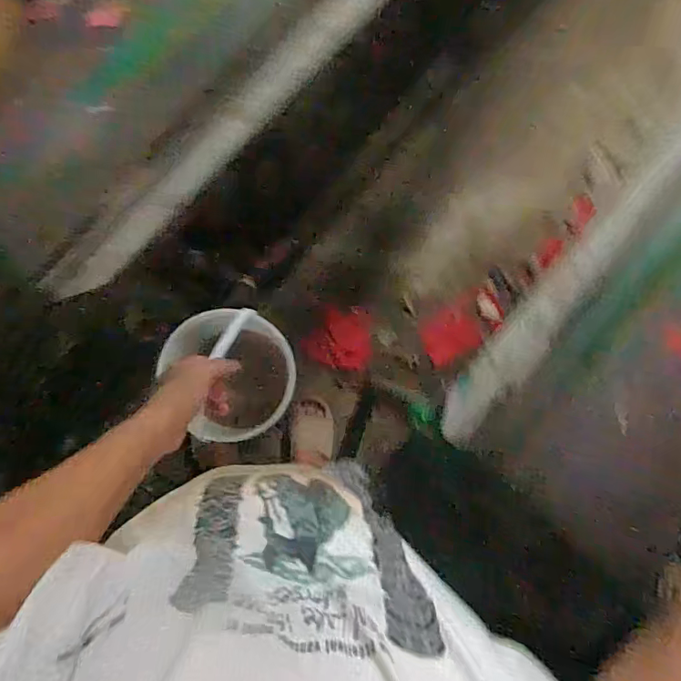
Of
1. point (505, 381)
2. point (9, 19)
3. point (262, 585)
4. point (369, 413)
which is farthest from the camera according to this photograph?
point (369, 413)

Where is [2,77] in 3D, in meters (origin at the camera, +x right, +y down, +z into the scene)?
(-0.339, -0.263, 0.514)

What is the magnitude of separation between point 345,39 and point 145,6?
229mm

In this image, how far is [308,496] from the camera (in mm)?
445

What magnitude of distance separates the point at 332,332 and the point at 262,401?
0.882 meters

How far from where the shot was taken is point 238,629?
287mm

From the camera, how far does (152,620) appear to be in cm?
28.1

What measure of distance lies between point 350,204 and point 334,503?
1365mm

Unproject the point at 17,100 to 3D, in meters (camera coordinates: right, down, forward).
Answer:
(-0.327, -0.243, 0.520)

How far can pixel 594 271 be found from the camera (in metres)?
0.695

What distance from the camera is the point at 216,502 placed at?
444mm

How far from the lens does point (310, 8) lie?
1.983ft

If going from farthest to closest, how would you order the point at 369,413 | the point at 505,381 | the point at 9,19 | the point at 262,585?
the point at 369,413 > the point at 505,381 > the point at 9,19 > the point at 262,585

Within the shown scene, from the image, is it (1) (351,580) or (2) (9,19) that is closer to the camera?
(1) (351,580)

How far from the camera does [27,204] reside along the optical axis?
1.719ft

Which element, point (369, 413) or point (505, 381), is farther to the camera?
point (369, 413)

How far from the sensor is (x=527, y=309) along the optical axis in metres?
0.694

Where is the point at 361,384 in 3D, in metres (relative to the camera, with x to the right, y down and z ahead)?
(0.068, 0.140, 1.631)

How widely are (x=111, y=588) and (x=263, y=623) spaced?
0.095 m

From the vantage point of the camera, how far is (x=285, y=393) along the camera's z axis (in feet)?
2.622

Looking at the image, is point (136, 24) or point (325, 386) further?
point (325, 386)

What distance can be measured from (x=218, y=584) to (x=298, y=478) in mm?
180

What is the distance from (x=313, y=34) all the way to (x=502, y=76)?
4.209 ft
